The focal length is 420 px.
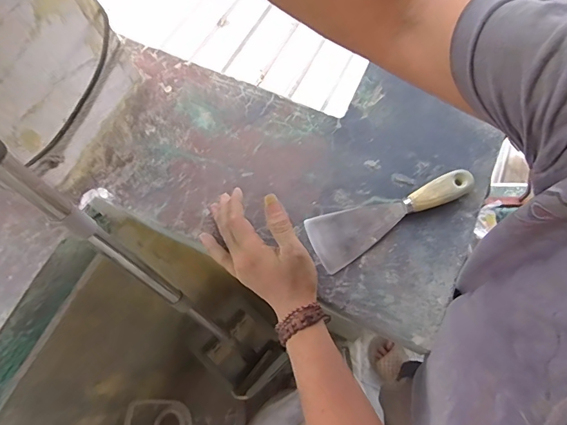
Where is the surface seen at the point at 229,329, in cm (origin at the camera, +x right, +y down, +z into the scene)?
(-12.6, 28.1, 102.7)

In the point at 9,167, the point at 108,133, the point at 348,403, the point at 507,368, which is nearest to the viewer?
the point at 507,368

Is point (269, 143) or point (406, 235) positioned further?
point (269, 143)

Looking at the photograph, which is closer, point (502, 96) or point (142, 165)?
point (502, 96)

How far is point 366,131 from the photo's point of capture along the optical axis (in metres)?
0.52

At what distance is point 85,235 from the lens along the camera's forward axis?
0.43 m

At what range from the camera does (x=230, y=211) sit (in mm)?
447

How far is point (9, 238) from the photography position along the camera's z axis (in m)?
0.51

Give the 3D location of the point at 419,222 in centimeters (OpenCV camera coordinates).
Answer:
(16.1, 1.2, 47.6)

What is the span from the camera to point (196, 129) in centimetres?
53.5

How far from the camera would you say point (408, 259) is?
1.513ft

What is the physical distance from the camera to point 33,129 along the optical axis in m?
0.46

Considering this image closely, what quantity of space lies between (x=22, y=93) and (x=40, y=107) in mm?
24

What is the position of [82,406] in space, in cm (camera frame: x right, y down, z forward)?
(-34.2, 33.4, 76.8)

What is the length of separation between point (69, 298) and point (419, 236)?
441mm

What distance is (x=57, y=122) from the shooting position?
0.48 metres

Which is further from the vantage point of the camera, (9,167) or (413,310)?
(413,310)

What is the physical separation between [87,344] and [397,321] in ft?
1.75

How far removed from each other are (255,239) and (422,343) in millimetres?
208

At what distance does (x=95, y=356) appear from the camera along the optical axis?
77.0 centimetres

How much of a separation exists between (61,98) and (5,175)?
168 millimetres

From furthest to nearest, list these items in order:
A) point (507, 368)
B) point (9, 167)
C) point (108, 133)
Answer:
1. point (108, 133)
2. point (9, 167)
3. point (507, 368)
